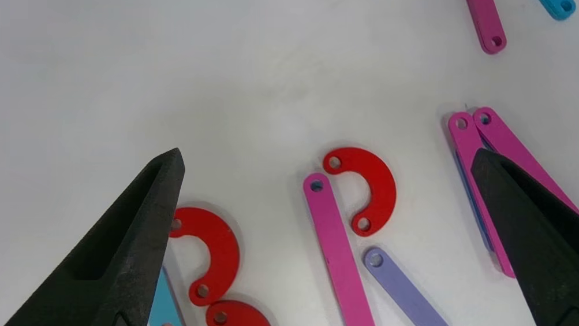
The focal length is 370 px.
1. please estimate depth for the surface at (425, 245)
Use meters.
0.276 m
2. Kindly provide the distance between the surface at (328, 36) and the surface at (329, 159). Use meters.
0.102 m
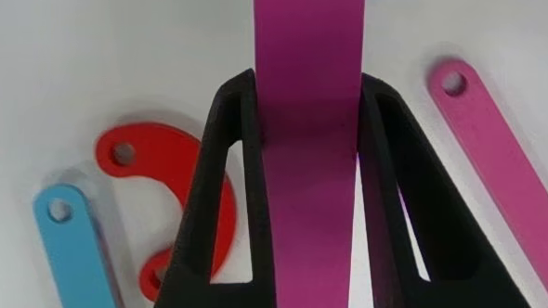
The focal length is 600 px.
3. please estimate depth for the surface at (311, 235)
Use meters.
0.131 m
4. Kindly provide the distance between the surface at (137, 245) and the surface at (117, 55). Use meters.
0.075 m
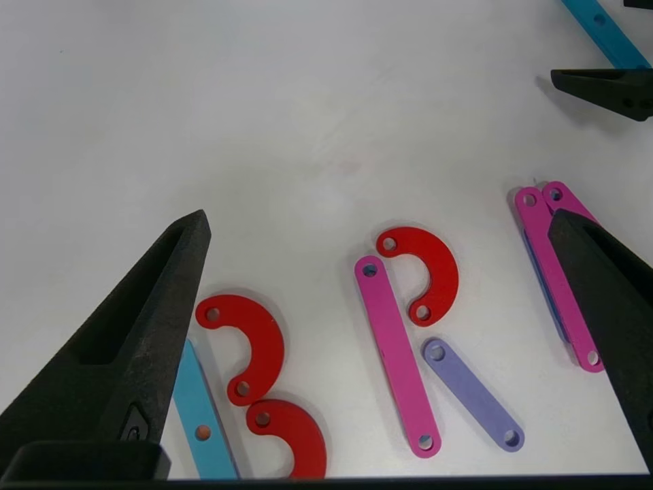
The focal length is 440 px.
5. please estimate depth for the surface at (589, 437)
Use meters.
0.280 m
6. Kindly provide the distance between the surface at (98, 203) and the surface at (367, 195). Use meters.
0.184 m
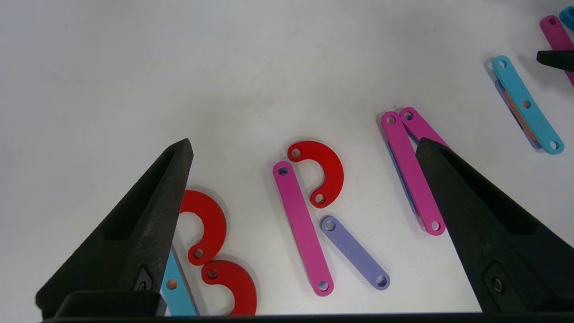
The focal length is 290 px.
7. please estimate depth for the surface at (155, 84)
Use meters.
0.296 m
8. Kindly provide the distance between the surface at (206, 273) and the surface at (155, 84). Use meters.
0.194 m
